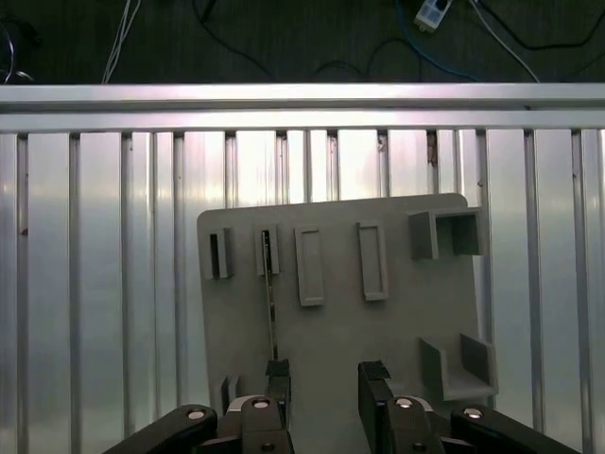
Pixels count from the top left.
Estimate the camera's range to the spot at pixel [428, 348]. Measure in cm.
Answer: 26.3
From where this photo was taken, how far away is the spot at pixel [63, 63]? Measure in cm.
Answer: 112.2
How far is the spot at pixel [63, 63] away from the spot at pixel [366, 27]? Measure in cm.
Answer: 92.8
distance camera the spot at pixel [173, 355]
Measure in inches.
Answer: 11.1
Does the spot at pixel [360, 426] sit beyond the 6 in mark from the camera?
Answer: yes
